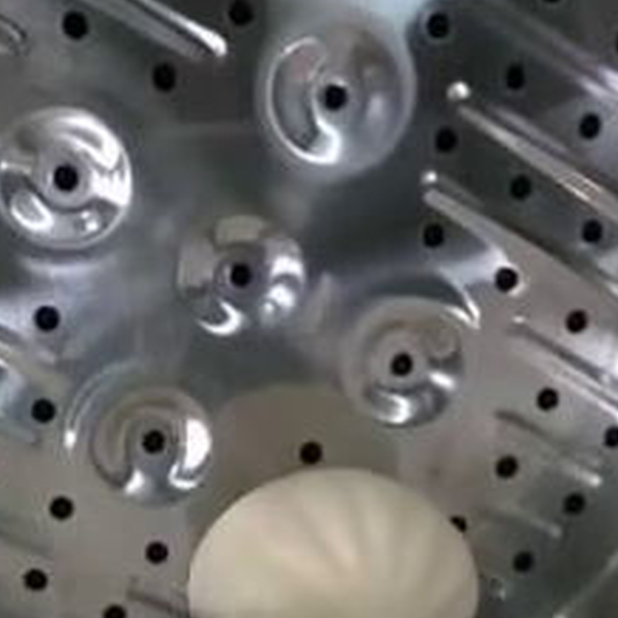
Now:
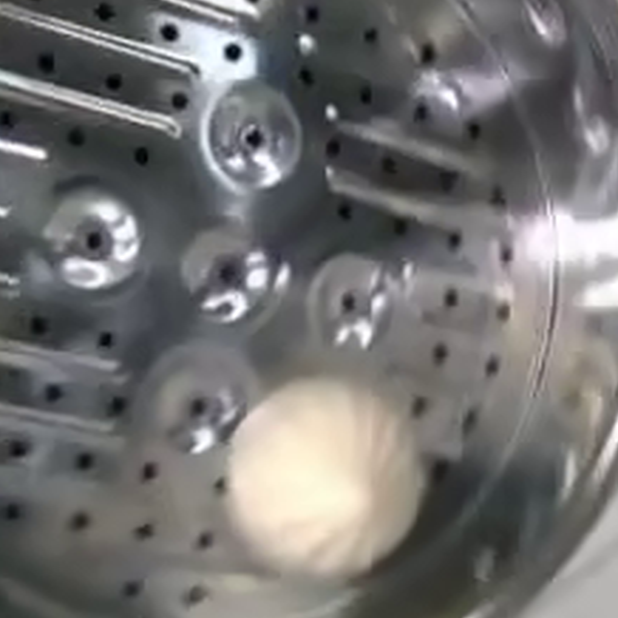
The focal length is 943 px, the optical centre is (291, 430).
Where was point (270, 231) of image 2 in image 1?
[321, 234]
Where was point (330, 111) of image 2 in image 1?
[457, 88]
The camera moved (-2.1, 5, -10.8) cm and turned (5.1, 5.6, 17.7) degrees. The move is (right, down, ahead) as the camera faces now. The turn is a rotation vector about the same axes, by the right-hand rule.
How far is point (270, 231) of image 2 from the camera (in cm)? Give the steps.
Same point in image 1: (321, 234)
Lens distortion: small
Corrected for the turn = (321, 234) rotated by (-5.1, -5.6, -17.7) degrees = (183, 333)
Shift in y = 333 - 231 = 102 px
Pixels from centre = 333 - 430 = -97 px
Depth = (focal length * move down - pixels from centre * move ahead) / shift = (943 * 5 - (-97) * (-10.8)) / 102 = (4715 - 1047.6) / 102 = 3667.4 / 102 = 36.0 cm
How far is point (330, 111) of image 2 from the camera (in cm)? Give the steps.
Same point in image 1: (457, 88)
Lens distortion: small
Corrected for the turn = (457, 88) rotated by (-5.1, -5.6, -17.7) degrees = (267, 162)
Shift in x = 267 - 330 = -63 px
Pixels from centre = 267 - 291 = -24 px
Depth = (focal length * move right - pixels from centre * move ahead) / shift = (943 * (-2.1) - (-24) * (-10.8)) / (-63) = (-1980.3 - 259.2) / (-63) = -2239.5 / (-63) = 35.5 cm
